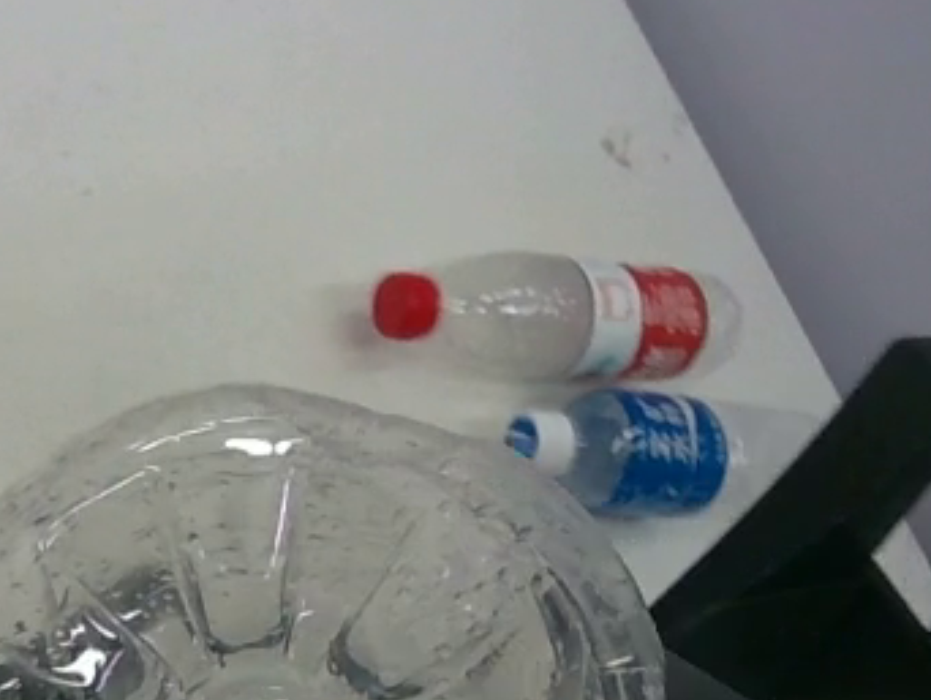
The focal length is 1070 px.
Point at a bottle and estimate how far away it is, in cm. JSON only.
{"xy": [526, 314], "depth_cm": 51.6}
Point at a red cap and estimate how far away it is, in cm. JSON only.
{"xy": [404, 300], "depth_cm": 48.6}
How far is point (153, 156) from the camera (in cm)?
48.5
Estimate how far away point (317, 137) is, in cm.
54.4
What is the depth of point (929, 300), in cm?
72.0
